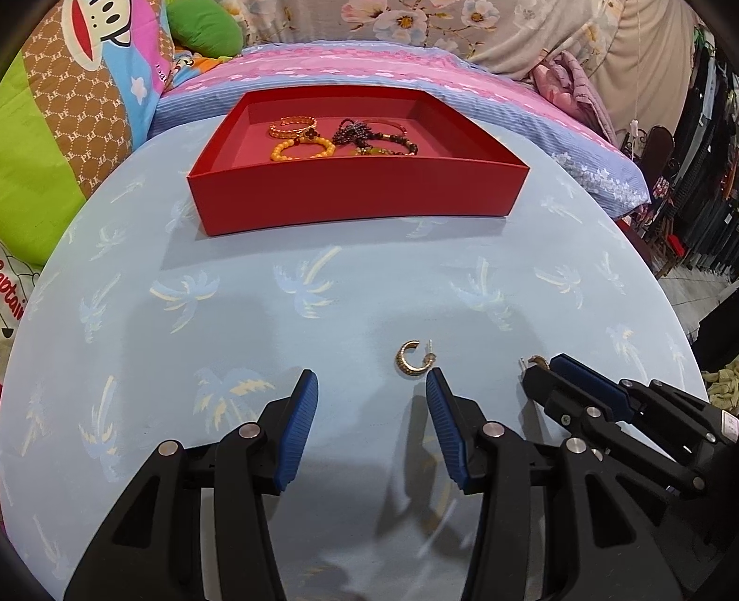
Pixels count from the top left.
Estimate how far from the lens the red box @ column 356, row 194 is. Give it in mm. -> 177 millimeters.
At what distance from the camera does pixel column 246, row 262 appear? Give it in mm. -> 166 millimeters.
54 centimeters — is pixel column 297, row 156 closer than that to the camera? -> Yes.
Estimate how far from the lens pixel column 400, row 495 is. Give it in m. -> 0.101 meters.
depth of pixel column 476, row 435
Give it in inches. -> 3.0 inches.
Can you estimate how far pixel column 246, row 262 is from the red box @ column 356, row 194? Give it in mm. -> 82 millimeters.
